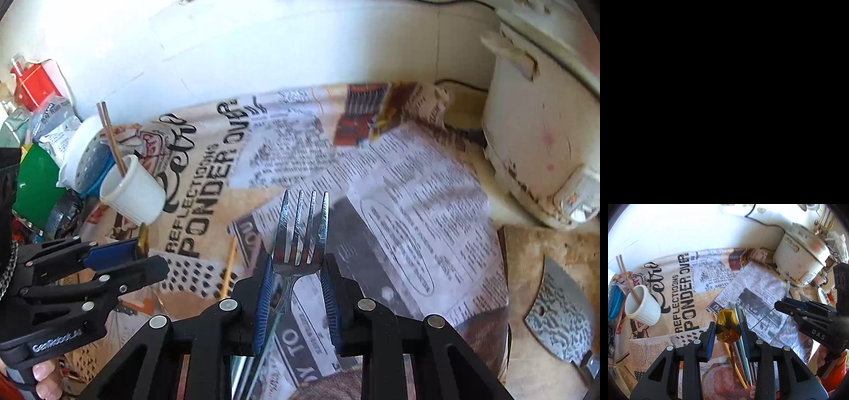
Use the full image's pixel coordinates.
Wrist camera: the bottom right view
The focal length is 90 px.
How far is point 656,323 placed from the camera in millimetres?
205

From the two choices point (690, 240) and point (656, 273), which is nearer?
point (690, 240)

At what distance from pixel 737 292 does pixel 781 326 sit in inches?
7.30

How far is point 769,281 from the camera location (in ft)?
1.174

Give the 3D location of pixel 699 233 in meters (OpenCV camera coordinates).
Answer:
(-0.102, -0.238, 0.250)

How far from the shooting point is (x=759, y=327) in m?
0.253

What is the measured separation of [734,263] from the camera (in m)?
0.370

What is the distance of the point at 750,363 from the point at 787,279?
1.243ft

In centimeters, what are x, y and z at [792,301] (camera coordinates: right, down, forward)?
(12.3, 0.0, 14.7)

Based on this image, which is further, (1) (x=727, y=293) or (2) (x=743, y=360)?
(1) (x=727, y=293)

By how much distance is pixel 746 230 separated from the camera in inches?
11.57

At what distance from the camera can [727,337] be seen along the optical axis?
0.110m

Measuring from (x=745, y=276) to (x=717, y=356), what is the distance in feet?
0.947

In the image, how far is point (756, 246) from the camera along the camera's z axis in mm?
379

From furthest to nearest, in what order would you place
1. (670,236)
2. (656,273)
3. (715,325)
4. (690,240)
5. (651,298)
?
(656,273) → (690,240) → (670,236) → (651,298) → (715,325)

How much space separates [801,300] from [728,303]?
1.065 ft

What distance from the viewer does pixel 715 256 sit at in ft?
1.149
